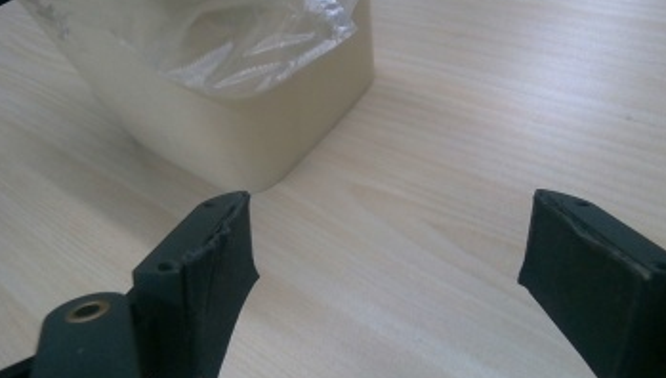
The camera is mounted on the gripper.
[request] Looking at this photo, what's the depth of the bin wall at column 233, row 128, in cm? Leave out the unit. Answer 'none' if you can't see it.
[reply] 20.9
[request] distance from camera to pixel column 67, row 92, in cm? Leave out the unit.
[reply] 35.1
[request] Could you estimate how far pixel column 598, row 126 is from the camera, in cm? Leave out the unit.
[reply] 23.4
